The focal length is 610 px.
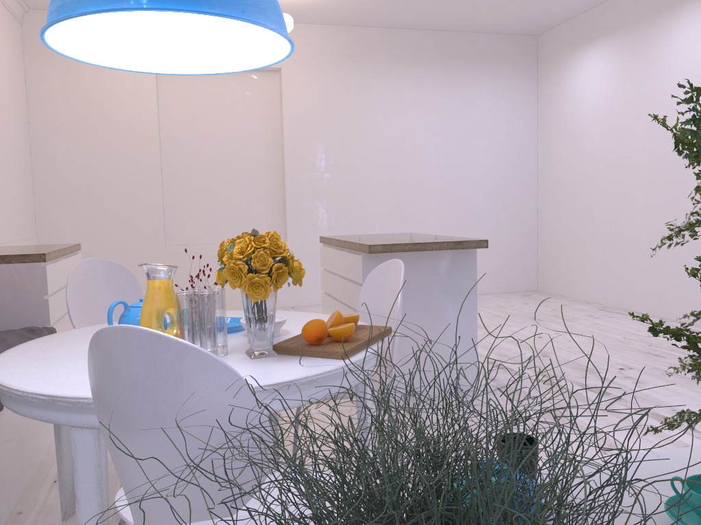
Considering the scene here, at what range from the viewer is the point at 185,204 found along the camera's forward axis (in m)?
6.20

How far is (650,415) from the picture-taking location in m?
2.89

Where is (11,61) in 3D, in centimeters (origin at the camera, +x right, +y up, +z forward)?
(-290, 172, 520)

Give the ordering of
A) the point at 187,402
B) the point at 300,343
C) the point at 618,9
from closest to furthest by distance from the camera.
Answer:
the point at 187,402
the point at 300,343
the point at 618,9

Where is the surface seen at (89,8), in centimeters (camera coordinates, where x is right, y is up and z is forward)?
(-51, 49, 118)

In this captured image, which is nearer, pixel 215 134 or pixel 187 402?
pixel 187 402

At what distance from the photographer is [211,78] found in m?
6.17

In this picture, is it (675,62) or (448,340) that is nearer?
(448,340)

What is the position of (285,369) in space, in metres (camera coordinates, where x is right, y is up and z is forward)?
(-0.16, -0.27, 1.51)

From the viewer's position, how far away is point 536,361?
13.0 feet

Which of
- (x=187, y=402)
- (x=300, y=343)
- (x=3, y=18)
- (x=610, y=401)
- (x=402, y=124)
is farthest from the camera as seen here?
(x=402, y=124)

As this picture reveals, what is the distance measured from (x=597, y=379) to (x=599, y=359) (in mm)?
465

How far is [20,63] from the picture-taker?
17.9 feet

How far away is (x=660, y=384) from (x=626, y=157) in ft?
9.55

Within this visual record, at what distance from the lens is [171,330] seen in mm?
1652

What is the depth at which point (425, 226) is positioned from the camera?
22.1 ft

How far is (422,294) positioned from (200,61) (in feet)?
6.21

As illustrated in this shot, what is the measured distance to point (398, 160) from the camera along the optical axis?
6.61 metres

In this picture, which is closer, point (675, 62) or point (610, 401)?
point (610, 401)

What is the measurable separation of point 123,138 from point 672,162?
16.3 ft

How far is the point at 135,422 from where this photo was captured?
1022 millimetres

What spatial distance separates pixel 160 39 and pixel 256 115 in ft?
15.6

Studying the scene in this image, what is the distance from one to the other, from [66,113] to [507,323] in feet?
14.8
